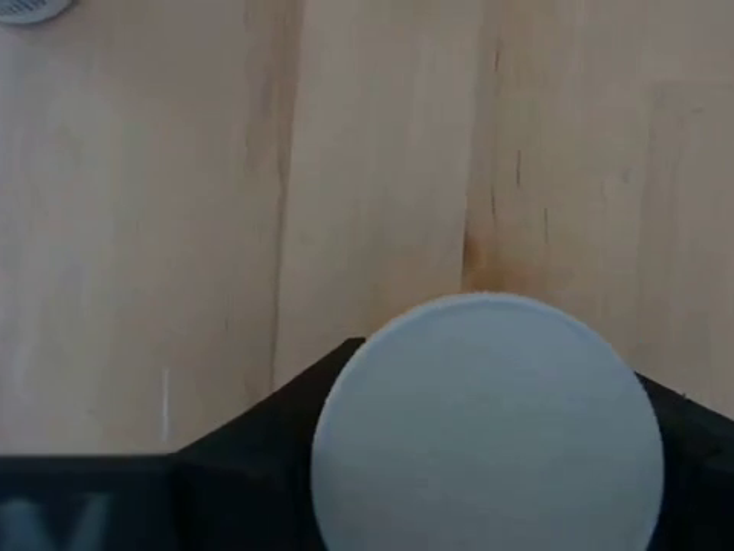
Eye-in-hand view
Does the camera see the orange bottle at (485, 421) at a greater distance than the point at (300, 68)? no
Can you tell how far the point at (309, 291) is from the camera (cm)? 13.3 centimetres
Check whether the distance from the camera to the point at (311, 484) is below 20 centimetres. yes
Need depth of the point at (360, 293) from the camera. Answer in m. 0.133 metres
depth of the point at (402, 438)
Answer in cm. 6.3 centimetres
